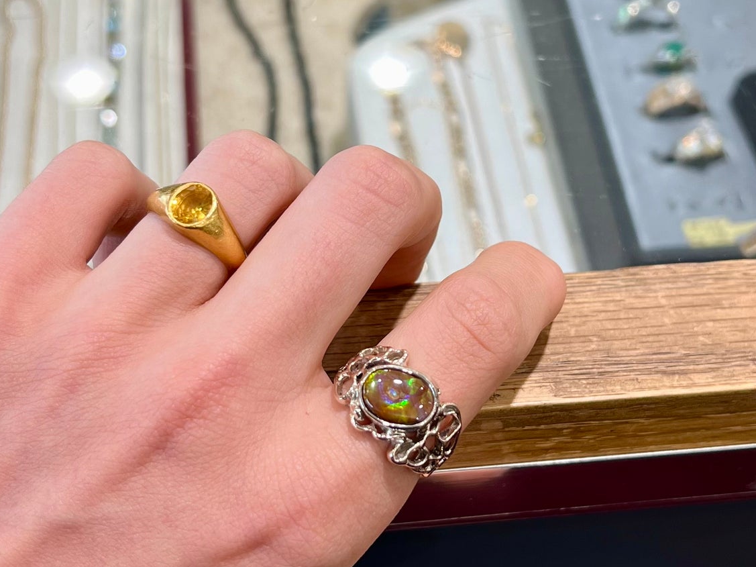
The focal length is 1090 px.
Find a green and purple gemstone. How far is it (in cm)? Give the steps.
Position in the image: (397, 396)
Edge pixels: (362, 384), (434, 410)
Span in pixels = sqrt((434 - 362)^2 + (410 - 384)^2) = 77 px
True span ≈ 1.1 cm
Depth = focal length * true span / span in pixels = 1090 * 1.1 / 77 = 15.6 cm
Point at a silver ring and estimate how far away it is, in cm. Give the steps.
Position in the image: (399, 408)
Edge pixels: (351, 359), (447, 459)
Span in pixels = sqrt((447 - 351)^2 + (459 - 359)^2) = 139 px
True span ≈ 2.1 cm
Depth = focal length * true span / span in pixels = 1090 * 2.1 / 139 = 16.5 cm
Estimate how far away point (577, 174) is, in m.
0.23
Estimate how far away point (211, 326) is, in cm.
16.9
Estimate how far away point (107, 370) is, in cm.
17.1
